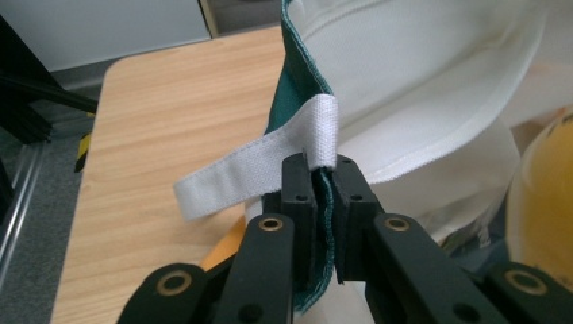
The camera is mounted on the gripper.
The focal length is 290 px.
pixel <185, 12> distance from viewpoint ... 118 centimetres
pixel <53, 131> z-depth ... 113 centimetres
Euclidean pixel <134, 153>–the white strap at <260, 165> ... 17 centimetres
distance from pixel <534, 153> to pixel <402, 235> ... 5 centimetres
pixel <53, 131> / pixel <185, 12> distance ... 70 centimetres
